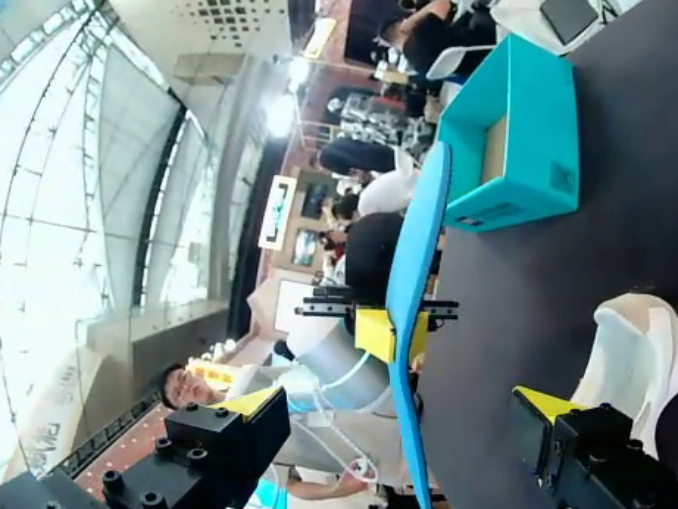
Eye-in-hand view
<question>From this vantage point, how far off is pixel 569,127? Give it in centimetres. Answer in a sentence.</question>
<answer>The camera sees pixel 569,127 at a depth of 35.7 centimetres.</answer>
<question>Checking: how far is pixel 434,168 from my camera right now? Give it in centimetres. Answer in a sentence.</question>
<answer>Relative to the camera, pixel 434,168 sits at a depth of 16.8 centimetres.</answer>
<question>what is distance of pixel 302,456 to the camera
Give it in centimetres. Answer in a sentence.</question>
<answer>Along the camera's viewing axis, pixel 302,456 is 83.9 centimetres out.</answer>
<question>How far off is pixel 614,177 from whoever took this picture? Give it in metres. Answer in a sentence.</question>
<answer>The distance between the lens and pixel 614,177 is 0.281 metres.</answer>
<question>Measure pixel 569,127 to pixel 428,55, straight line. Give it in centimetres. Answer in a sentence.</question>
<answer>Between pixel 569,127 and pixel 428,55, the distance is 162.7 centimetres.</answer>
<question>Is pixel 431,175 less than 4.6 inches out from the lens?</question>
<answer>No.</answer>
